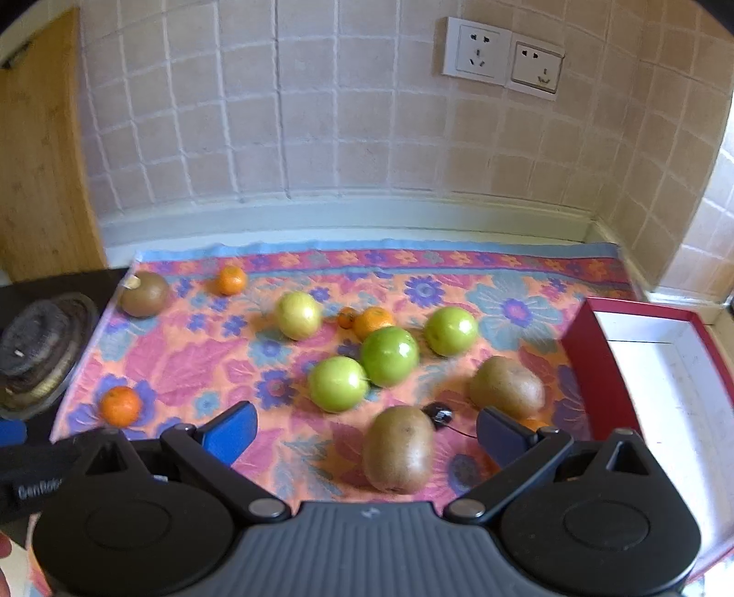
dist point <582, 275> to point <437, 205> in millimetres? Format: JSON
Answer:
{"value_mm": 246}
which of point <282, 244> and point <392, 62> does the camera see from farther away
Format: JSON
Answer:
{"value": "point <282, 244>"}
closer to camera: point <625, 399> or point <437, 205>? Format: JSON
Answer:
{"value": "point <625, 399>"}
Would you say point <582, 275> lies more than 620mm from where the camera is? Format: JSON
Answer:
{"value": false}
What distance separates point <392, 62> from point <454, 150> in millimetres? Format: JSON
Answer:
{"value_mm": 152}
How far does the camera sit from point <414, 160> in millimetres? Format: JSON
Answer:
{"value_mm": 438}
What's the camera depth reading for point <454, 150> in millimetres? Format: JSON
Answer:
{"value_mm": 425}
